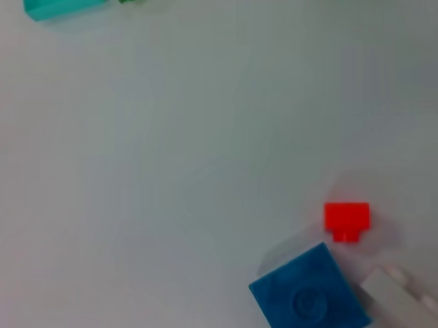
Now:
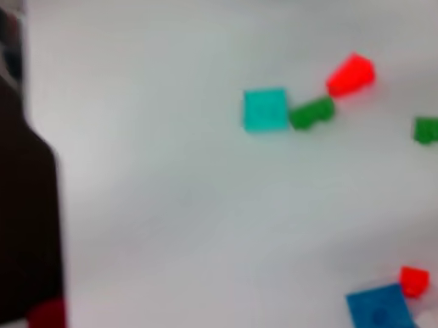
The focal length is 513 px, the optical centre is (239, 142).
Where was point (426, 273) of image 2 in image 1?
[364, 206]
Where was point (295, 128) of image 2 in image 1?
out of view
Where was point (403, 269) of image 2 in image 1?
[329, 208]
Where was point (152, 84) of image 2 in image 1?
out of view
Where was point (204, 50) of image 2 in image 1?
out of view
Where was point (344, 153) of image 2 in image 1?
[204, 28]
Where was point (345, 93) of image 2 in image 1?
out of view
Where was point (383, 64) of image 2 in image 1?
out of view
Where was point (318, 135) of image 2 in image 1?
[158, 3]
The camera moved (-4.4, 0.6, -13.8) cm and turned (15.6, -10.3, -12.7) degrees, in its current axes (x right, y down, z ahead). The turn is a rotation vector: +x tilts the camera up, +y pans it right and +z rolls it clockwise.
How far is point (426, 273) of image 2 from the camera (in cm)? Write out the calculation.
Same point in image 1: (364, 206)
Lens distortion: small
Without the rotation = (364, 206) rotated by (-15.6, 10.3, 12.7) degrees = (446, 408)
Shift in y = 408 - 273 = 135 px
Pixels from centre = 408 - 142 = 266 px
Depth = (focal length · move down - pixels from centre · move ahead) / shift = (513 · 0.6 - 266 · (-13.8)) / 135 = (307.8 - (-3670.8)) / 135 = 3978.6 / 135 = 29.5 cm
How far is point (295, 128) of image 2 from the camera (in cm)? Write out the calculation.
Same point in image 1: out of view, so can't triangulate
Depth by eye ≈ 36.8 cm
